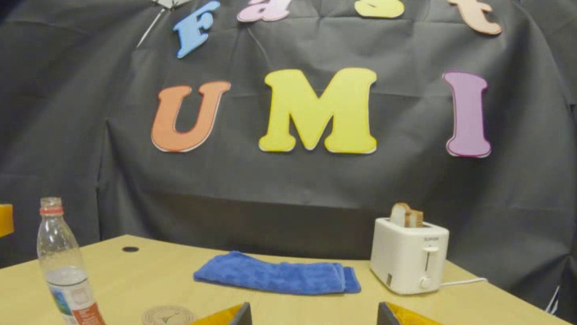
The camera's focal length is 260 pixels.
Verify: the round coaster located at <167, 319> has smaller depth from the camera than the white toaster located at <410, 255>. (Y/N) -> Y.
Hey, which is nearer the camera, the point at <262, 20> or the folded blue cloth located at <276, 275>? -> folded blue cloth located at <276, 275>
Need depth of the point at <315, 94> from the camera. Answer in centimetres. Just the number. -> 81.3
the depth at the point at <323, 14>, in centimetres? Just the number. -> 87.6
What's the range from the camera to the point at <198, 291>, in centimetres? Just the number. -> 45.9
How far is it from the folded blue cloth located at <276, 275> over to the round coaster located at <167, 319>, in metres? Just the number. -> 0.291
